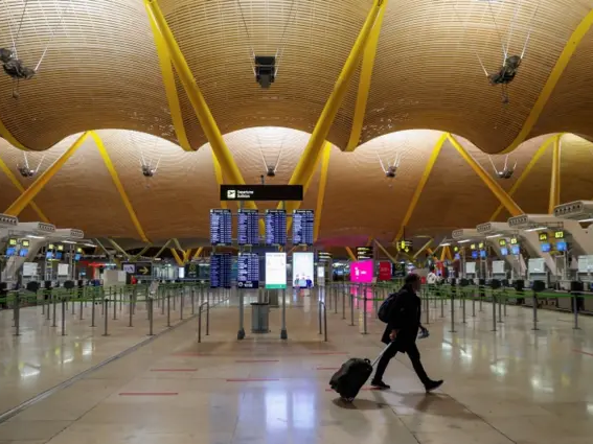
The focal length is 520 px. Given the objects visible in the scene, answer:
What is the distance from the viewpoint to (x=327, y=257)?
7650cm

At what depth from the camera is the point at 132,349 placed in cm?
1096

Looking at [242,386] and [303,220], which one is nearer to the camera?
[242,386]

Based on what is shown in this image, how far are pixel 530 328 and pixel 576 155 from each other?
3215 centimetres

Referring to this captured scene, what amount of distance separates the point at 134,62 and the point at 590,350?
65.2 ft

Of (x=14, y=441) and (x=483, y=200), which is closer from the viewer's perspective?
(x=14, y=441)

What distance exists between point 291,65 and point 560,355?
1639cm

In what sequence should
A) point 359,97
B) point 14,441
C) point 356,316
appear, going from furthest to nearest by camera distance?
point 359,97 > point 356,316 > point 14,441

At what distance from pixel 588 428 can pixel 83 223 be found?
178 feet

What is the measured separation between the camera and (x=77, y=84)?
76.8 feet

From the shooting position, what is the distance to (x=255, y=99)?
83.5 feet

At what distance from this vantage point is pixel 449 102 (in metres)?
25.9

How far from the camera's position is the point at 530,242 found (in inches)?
1164

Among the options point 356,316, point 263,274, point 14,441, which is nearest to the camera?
point 14,441

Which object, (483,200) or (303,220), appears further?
(483,200)

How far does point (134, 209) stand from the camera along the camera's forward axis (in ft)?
168

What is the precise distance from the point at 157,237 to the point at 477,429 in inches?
2205

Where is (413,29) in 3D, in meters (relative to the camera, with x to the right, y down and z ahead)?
(4.74, -7.79, 20.97)

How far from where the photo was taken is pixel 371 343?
1194cm

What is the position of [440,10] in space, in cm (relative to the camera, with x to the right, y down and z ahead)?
(556, -814, 1997)

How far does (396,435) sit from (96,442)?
282 cm

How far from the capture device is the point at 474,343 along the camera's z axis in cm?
1193

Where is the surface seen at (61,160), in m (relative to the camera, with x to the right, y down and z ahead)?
(-17.11, -4.49, 37.64)
